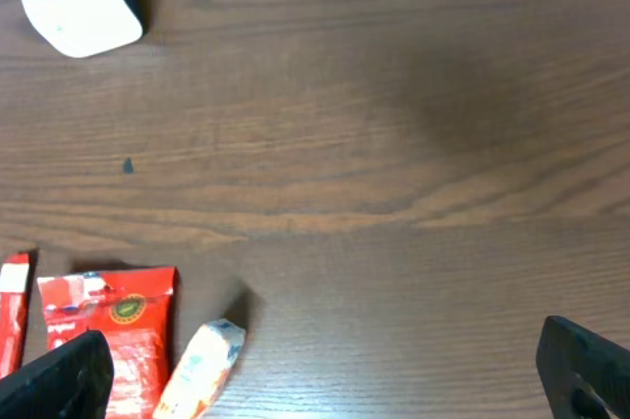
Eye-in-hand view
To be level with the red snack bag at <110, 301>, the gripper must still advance 8.4 in.
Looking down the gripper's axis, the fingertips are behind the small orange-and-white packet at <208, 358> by 6.2 in.
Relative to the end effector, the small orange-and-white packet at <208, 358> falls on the left.
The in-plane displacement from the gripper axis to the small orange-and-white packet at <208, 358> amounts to 3.0 in left and 6.0 in down.
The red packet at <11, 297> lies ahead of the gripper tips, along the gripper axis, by 9.5 in.
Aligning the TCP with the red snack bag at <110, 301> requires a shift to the left.
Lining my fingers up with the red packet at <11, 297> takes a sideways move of 11.0 in left.
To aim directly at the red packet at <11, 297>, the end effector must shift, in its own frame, down.
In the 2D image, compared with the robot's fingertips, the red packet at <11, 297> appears higher.
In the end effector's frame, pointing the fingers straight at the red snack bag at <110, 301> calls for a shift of 6.7 in left and 5.8 in down.
